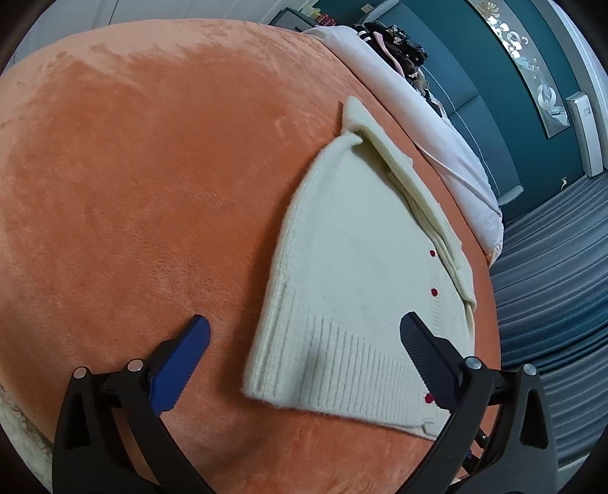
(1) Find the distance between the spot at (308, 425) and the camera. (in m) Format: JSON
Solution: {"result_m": 0.118}
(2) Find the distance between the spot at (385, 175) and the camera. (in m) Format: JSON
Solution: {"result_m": 0.344}
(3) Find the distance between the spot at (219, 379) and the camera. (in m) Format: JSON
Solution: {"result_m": 0.099}
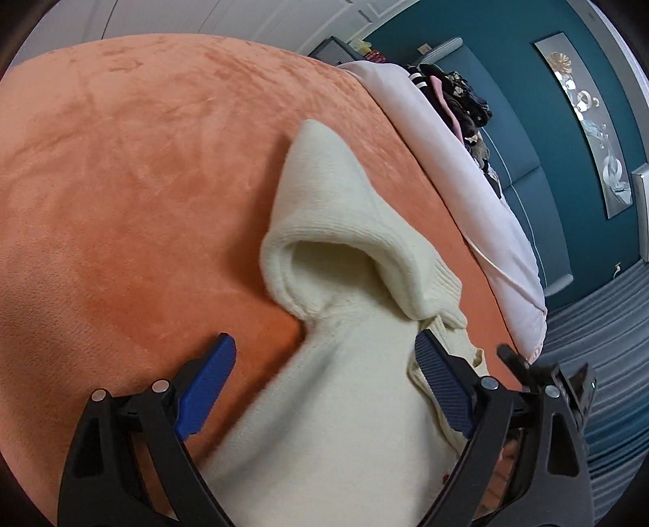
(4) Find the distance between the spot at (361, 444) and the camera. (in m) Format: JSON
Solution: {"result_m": 0.134}
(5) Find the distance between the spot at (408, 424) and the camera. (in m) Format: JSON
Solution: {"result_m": 0.175}
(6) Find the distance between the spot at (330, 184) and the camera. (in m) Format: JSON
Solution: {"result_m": 0.140}
